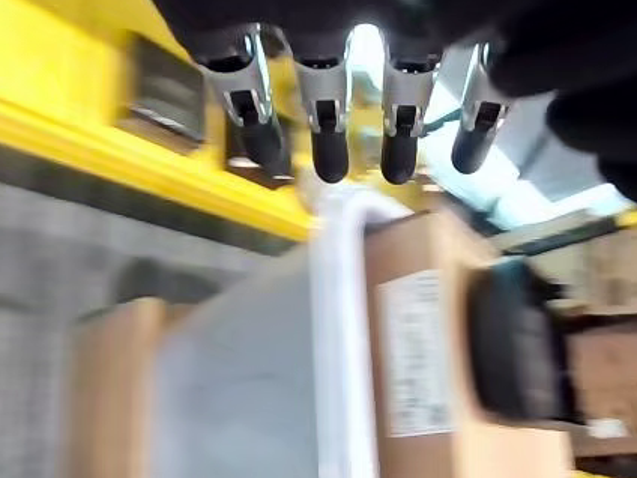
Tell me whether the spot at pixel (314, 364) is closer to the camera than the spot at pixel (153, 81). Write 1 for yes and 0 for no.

1

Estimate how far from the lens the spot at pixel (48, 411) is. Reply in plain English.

That's 57.7 centimetres.

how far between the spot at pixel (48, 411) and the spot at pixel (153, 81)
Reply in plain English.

About 41.8 centimetres apart.

